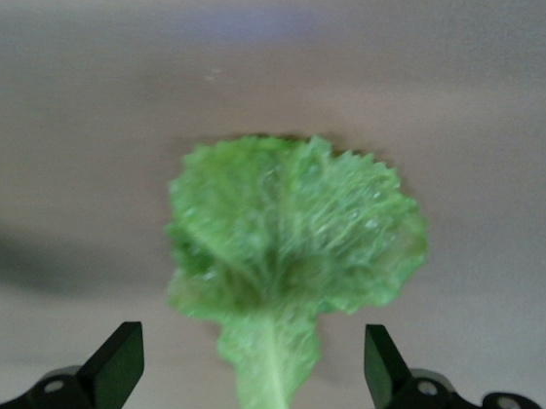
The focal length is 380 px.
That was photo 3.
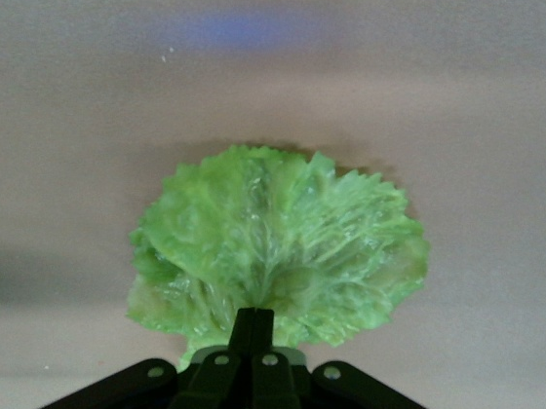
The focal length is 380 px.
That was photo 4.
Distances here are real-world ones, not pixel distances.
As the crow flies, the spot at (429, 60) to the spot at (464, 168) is 4.2 cm.
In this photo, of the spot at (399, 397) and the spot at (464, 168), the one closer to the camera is the spot at (399, 397).
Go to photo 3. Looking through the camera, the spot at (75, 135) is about 16.6 cm away.
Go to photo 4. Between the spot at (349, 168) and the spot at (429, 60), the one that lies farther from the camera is the spot at (349, 168).
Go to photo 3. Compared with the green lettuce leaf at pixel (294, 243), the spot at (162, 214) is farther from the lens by 2.6 cm.
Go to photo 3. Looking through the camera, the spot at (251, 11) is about 13.0 cm away.
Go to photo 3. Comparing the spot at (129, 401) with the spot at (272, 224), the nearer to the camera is the spot at (272, 224).
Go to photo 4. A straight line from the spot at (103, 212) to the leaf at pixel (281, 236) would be 7.5 cm long.
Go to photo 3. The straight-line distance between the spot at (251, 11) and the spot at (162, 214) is 10.2 cm.
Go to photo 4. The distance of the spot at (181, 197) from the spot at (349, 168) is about 6.1 cm.
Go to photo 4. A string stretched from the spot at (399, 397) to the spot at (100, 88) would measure 12.9 cm.
